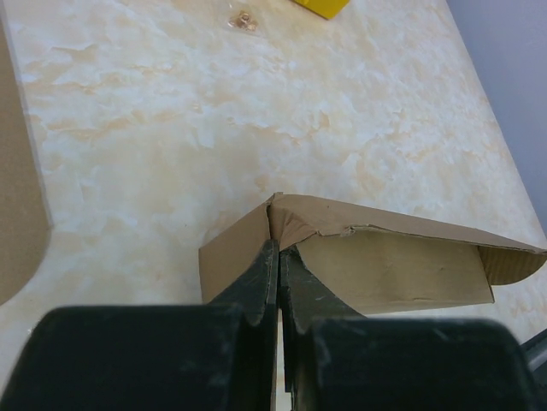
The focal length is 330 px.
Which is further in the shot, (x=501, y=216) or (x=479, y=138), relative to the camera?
(x=479, y=138)

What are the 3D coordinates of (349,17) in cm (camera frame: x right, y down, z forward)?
(9.5, -24.7, 43.5)

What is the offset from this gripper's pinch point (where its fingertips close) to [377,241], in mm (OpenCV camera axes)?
(57, 2, 46)

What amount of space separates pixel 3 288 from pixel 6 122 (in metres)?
0.093

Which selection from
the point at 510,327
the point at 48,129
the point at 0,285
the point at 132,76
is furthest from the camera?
the point at 510,327

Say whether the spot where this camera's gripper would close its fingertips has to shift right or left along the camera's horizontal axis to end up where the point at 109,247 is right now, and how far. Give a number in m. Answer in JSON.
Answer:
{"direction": "left", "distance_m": 0.102}

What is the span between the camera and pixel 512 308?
0.414 metres

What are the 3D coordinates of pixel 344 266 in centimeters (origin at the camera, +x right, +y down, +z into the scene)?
(3.5, 3.2, 17.7)

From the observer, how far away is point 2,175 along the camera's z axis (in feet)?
0.579

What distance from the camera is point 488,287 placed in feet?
0.751

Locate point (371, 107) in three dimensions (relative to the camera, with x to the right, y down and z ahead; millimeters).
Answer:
(110, -116, 392)

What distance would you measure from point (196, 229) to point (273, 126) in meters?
0.123

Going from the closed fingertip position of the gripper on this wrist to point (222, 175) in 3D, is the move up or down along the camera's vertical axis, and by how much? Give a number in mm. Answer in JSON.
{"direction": "up", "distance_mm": 43}

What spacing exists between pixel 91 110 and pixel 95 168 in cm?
4.2

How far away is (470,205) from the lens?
44.1 centimetres

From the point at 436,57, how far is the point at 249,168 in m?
0.443

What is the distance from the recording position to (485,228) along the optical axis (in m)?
0.444

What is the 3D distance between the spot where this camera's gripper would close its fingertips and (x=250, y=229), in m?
0.021

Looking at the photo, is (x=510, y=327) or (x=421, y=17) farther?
(x=421, y=17)

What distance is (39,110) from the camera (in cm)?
20.2

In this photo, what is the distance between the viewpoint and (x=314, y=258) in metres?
0.171

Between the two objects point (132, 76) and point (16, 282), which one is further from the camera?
point (132, 76)

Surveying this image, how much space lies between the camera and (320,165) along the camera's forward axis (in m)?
0.316

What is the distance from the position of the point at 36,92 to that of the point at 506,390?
0.850 ft

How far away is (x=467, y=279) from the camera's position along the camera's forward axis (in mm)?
219

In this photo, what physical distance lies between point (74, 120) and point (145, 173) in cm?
5.4

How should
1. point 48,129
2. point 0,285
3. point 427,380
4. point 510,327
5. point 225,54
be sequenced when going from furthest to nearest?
1. point 510,327
2. point 225,54
3. point 48,129
4. point 0,285
5. point 427,380
